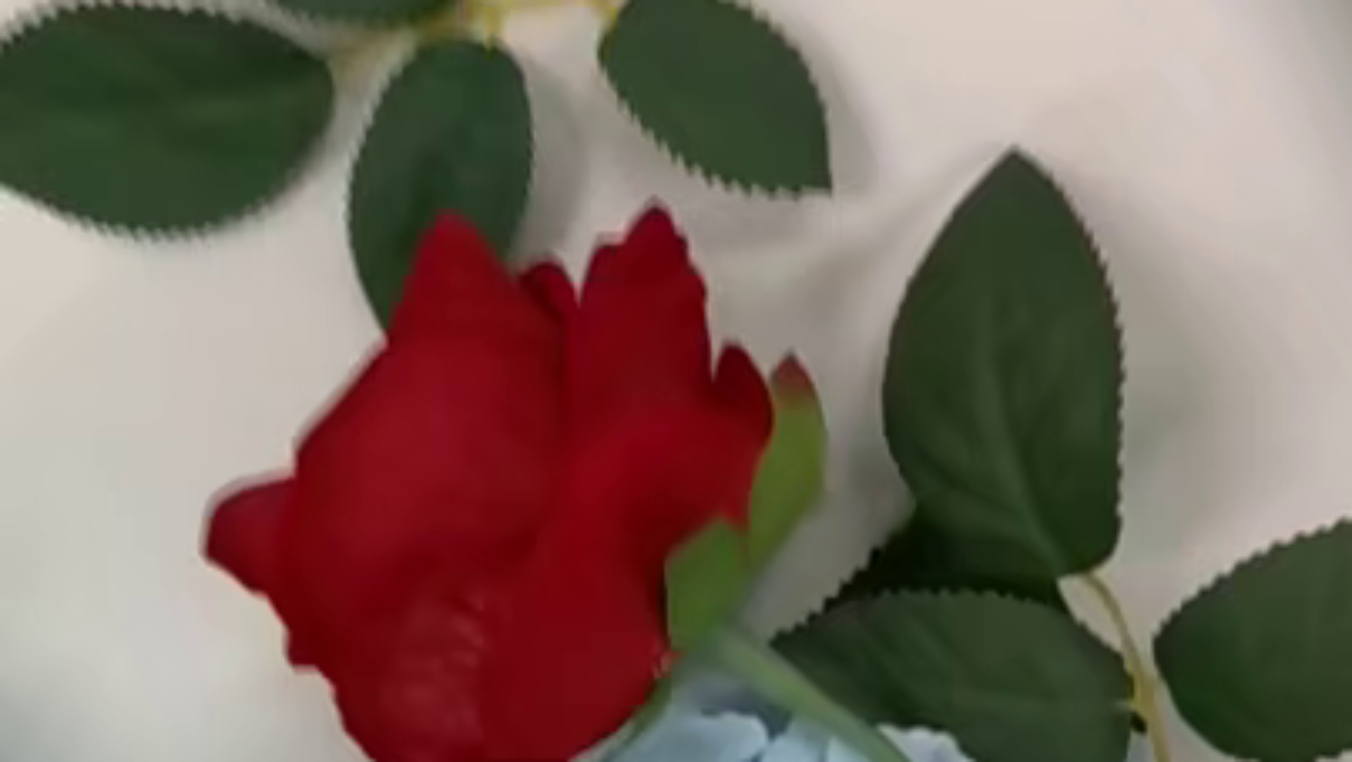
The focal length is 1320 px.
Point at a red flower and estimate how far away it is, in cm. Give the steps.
Position in the image: (504, 538)
Edge pixels: (367, 370), (661, 599)
Size in the image = sqrt((661 - 367)^2 + (599 - 370)^2) = 373 px
Physical size: about 4.8 cm
Depth = focal length * physical size / size in the image = 1320 * 4.8 / 373 = 17.0 cm
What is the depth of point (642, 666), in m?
0.173
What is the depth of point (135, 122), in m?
0.228
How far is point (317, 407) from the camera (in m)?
0.238
